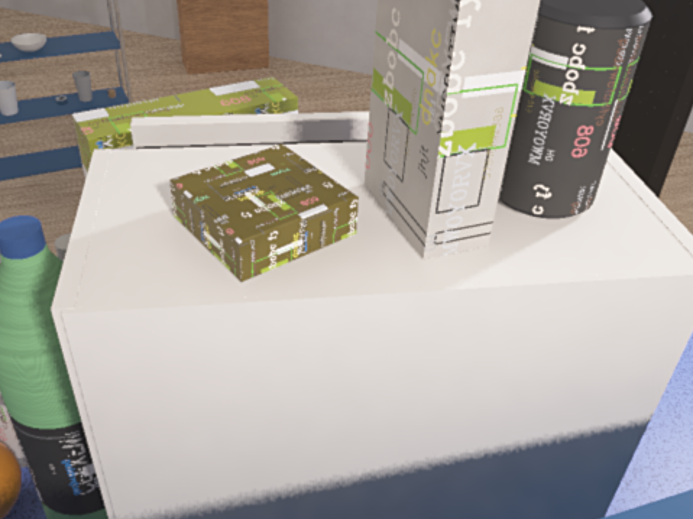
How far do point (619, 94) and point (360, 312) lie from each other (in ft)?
0.602

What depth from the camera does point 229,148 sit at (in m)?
0.477

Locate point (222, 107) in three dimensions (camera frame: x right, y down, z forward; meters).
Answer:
(-0.122, -0.148, 0.682)

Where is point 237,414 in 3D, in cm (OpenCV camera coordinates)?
(-6.2, 8.9, 40.1)

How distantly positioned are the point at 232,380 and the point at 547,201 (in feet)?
0.688

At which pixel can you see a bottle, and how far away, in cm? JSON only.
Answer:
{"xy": [41, 380], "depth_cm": 50.0}

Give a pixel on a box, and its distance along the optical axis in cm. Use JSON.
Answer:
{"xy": [450, 67], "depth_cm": 31.9}

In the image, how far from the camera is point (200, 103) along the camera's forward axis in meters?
0.688

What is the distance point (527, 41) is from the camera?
326 millimetres

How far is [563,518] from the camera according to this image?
1.724 feet

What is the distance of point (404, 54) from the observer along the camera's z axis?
14.21 inches

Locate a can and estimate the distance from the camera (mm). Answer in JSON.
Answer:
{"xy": [572, 97], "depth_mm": 375}

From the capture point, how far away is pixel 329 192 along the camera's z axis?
0.387m

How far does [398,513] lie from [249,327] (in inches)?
8.24

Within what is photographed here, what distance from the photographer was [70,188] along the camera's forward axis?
8.702 ft

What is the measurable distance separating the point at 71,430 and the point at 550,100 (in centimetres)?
42.0

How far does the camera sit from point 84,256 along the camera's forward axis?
37.4cm
